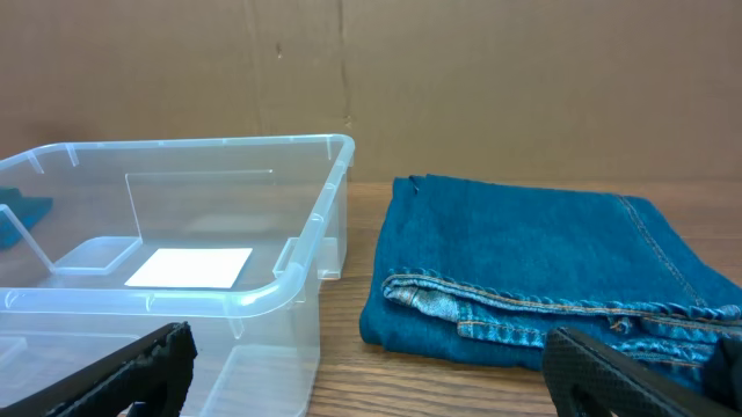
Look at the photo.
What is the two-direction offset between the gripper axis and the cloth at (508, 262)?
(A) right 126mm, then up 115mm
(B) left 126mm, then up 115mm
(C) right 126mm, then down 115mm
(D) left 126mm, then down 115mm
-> C
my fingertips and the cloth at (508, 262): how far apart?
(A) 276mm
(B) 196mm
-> A
